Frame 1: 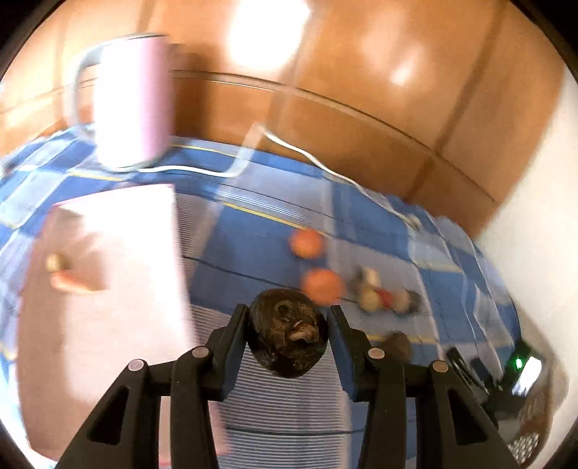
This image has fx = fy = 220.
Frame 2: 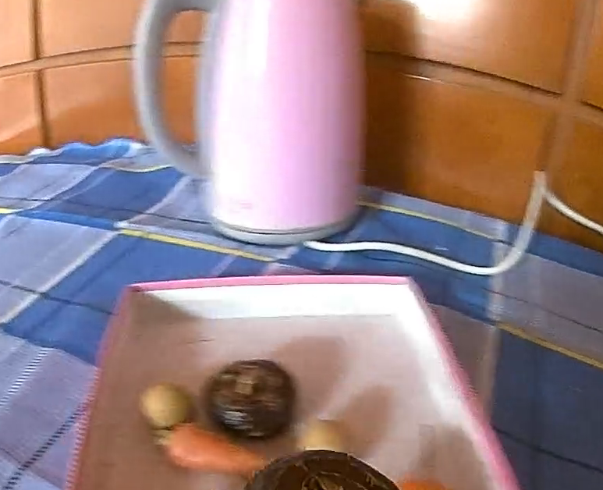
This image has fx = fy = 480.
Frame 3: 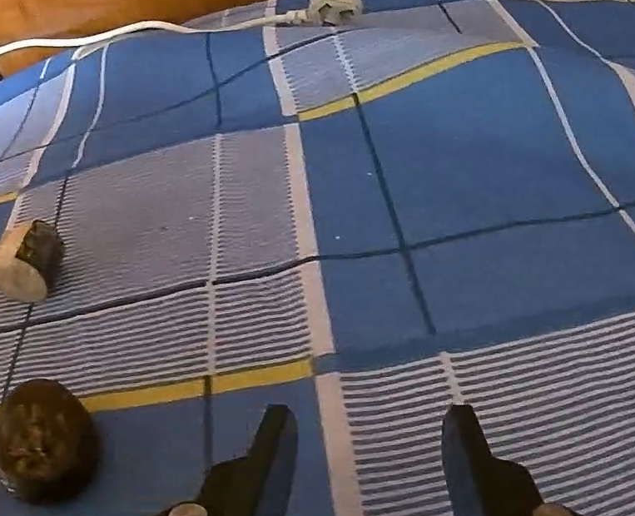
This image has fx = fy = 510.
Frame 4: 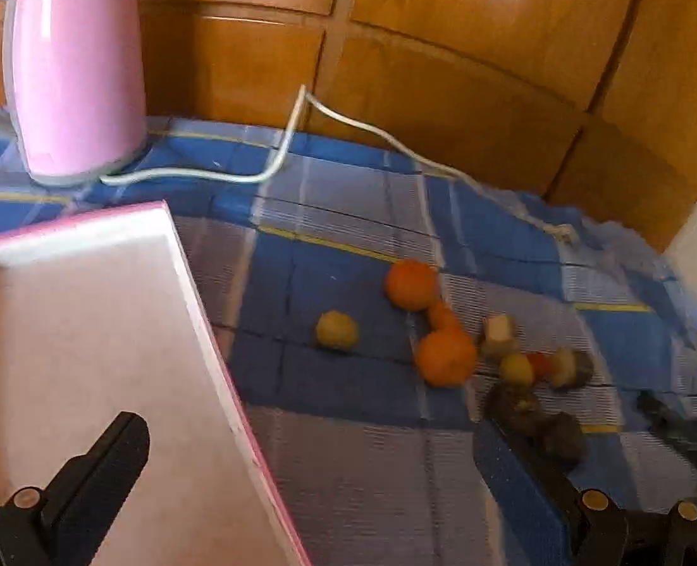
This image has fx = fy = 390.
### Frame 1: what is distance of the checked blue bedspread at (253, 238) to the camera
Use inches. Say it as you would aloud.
Eleven inches

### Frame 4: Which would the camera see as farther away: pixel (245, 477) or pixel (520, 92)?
Pixel (520, 92)

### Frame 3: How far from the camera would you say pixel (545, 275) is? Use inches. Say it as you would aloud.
Seven inches

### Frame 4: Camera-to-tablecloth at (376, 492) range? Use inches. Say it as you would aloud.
Seven inches

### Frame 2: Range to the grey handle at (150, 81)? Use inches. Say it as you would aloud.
Fourteen inches

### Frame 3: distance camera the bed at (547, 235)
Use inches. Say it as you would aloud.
Seven inches

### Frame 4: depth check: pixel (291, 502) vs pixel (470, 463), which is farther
Pixel (470, 463)

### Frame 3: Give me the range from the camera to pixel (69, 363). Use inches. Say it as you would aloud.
Seven inches

